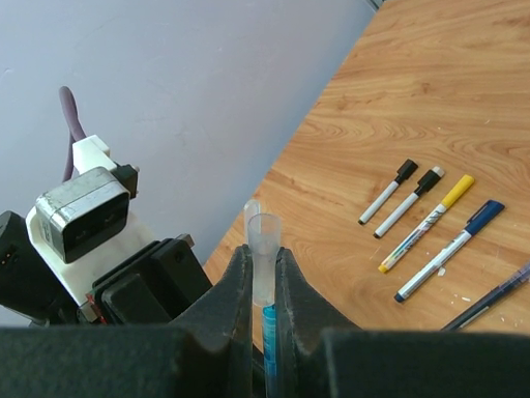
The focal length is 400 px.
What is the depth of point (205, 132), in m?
0.818
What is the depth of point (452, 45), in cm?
59.5
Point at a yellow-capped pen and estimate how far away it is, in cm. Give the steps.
Location: (466, 180)
Edges: (380, 270), (471, 176)
Apparent span = √((471 − 380)² + (270 − 176)²) = 131 px
Physical span ≈ 14.2 cm
Distance from the camera = focal length × physical span ÷ apparent span = 400 × 14.2 ÷ 131 = 43.4 cm
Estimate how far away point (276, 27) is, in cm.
83.0
